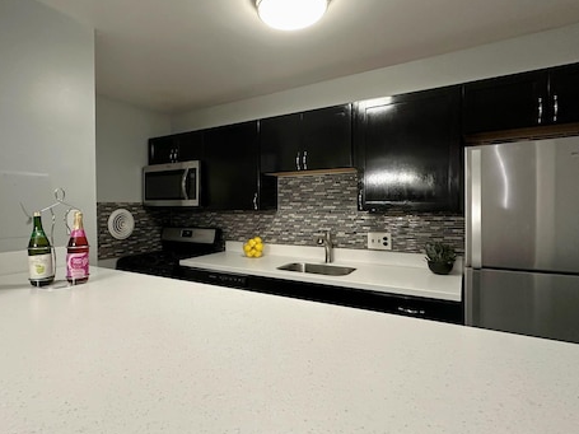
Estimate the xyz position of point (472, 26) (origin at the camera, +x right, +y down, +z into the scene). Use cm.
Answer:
(97, -103, 199)

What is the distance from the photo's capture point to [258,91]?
2930 mm

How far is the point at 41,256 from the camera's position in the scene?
1093 millimetres

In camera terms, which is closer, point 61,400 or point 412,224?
point 61,400

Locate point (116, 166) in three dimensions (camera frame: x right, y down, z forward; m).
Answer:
(-1.59, -0.47, 3.01)

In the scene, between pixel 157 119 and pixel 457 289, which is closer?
pixel 457 289

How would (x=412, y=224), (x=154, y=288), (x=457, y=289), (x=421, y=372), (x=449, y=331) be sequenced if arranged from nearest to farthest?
1. (x=421, y=372)
2. (x=449, y=331)
3. (x=154, y=288)
4. (x=457, y=289)
5. (x=412, y=224)

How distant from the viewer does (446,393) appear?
0.55 meters

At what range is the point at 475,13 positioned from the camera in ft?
6.10

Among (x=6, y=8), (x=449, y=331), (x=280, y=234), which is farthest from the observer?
(x=280, y=234)

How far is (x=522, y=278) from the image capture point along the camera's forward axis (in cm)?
168

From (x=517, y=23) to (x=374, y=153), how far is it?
0.96 meters

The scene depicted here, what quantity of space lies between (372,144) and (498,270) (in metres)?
1.02

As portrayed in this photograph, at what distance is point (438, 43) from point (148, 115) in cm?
256

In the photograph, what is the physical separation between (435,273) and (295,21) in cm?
164

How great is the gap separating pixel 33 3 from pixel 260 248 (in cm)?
212

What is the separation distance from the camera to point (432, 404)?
1.71ft

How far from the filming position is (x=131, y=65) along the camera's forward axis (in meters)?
2.29

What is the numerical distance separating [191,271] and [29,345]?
6.58ft

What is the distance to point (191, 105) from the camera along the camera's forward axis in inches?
128

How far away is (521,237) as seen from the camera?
1.69 meters

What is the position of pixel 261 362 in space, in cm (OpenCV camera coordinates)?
(-6, 26, 63)

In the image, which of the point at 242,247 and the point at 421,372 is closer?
the point at 421,372
